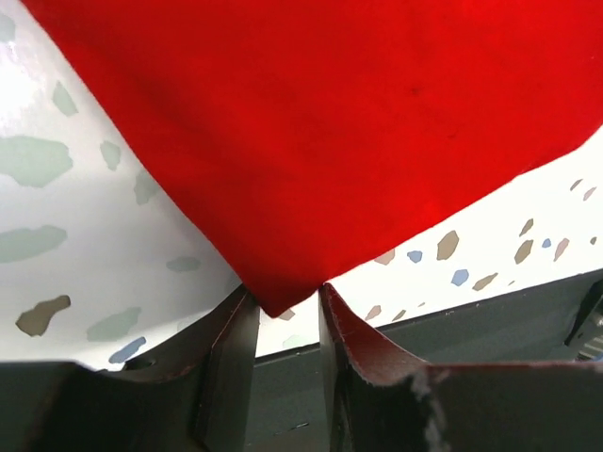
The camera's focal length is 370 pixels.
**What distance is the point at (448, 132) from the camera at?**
13.3 cm

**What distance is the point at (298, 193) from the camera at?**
12.5 cm

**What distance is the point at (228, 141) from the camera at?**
10.7 cm

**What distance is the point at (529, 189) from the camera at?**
19.5 cm

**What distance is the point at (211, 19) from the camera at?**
9.1 cm

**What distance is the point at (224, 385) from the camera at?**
8.3 cm

